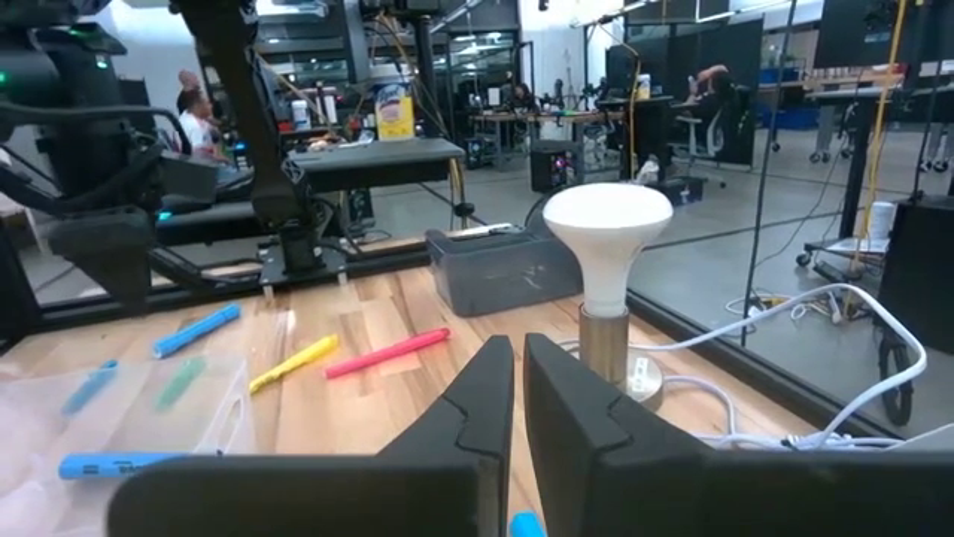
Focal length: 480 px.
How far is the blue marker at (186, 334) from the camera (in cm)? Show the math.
Real span ~ 11.3 cm
Edges: (154, 353), (239, 306)
Span in pixels = sqrt((239 - 154)**2 + (353 - 306)**2) = 97 px
Depth = focal length * real span / span in pixels = 480 * 11.3 / 97 = 55.9 cm
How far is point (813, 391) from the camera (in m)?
0.374
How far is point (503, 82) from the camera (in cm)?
513.9
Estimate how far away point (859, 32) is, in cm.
233.3
